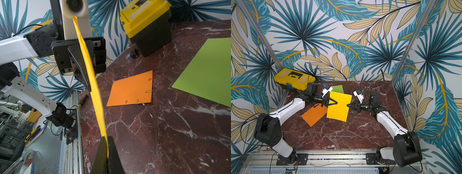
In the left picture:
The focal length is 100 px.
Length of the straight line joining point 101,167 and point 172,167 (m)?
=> That's roughly 0.255 m.
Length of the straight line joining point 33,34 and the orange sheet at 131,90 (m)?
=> That's roughly 0.372 m.
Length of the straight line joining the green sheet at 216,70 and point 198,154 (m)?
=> That's roughly 0.219 m.
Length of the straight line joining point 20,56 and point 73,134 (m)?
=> That's roughly 0.384 m.
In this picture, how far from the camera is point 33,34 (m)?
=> Looks like 0.209 m.
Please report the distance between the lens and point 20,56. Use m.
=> About 0.243 m from the camera.
